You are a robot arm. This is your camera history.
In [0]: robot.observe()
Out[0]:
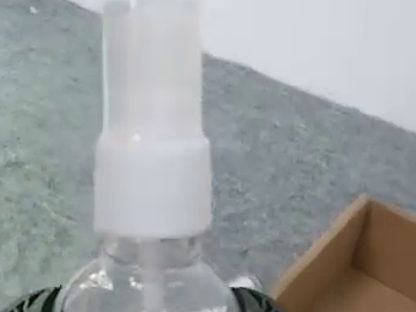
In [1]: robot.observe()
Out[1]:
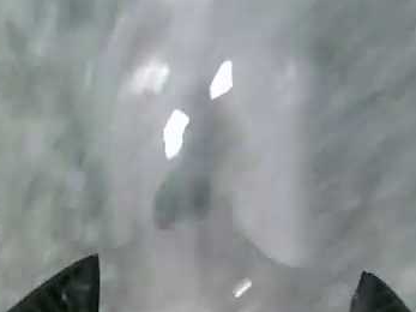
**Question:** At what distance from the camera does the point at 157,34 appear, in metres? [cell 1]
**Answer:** 0.131 meters

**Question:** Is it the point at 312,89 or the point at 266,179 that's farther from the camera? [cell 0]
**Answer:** The point at 312,89

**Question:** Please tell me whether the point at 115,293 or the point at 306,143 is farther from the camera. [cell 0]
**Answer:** The point at 306,143

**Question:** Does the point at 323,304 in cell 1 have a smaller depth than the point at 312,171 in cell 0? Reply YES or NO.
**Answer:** YES

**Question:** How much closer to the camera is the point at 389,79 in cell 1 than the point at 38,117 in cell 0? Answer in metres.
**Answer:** 0.307 meters

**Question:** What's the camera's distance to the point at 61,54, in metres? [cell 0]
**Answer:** 0.544 meters

